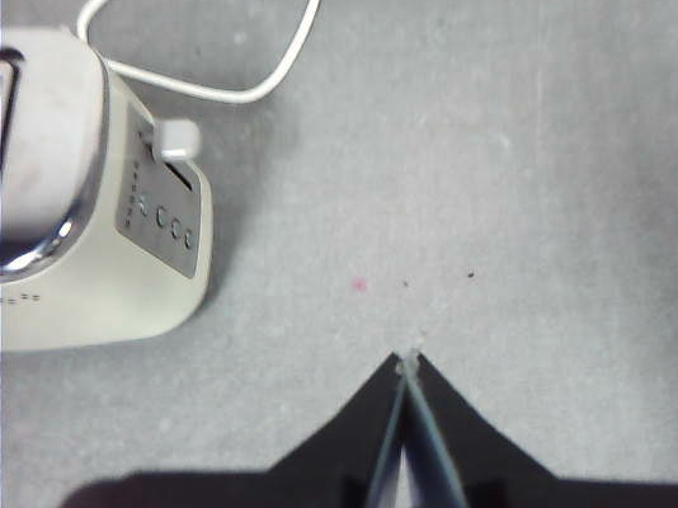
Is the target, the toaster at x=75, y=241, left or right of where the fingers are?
left
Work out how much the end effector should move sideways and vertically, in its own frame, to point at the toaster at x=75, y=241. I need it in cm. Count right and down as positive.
-17.0, 2.6
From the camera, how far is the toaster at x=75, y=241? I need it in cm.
28.8
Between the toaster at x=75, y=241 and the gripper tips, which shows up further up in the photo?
the toaster at x=75, y=241
